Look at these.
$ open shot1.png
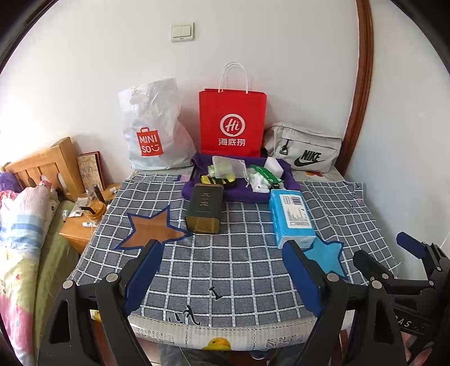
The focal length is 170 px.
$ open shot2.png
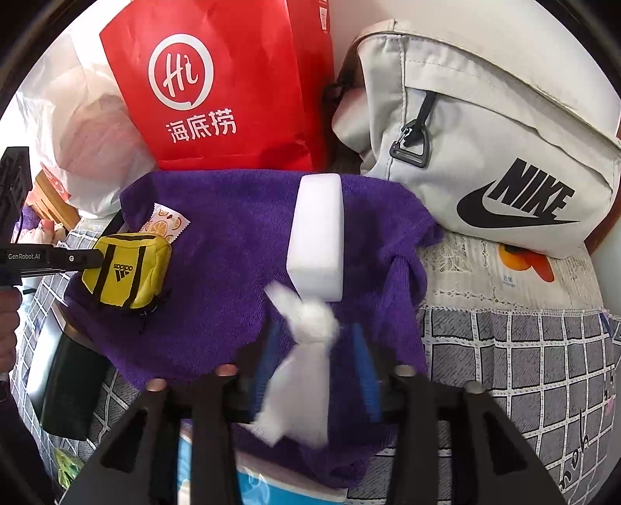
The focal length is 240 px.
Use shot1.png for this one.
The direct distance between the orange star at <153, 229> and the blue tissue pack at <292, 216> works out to 14 in.
